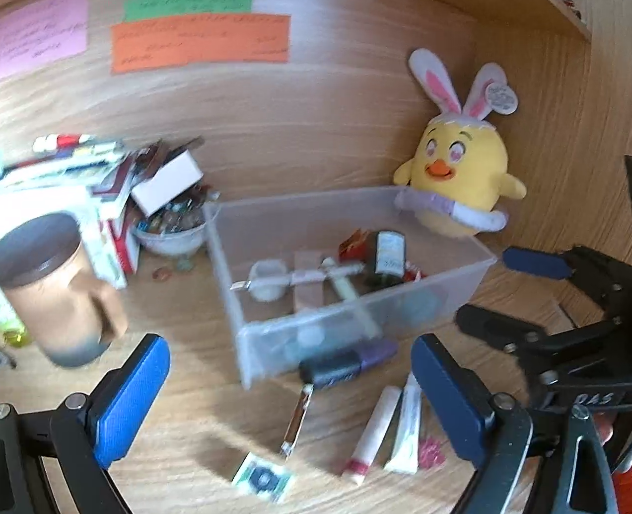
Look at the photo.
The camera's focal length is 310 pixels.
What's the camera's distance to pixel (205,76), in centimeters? Around 28.9 centimeters
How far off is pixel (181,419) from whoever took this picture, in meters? Around 0.188 meters
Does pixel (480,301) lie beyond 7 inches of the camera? Yes
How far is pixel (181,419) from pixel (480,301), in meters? Around 0.335 meters
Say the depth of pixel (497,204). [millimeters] Around 383 millimeters
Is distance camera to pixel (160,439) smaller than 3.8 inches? No
